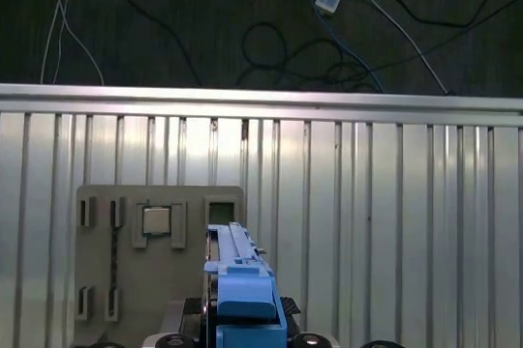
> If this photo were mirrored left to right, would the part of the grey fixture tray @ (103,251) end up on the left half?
no
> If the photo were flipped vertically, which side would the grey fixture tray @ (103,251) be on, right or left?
left
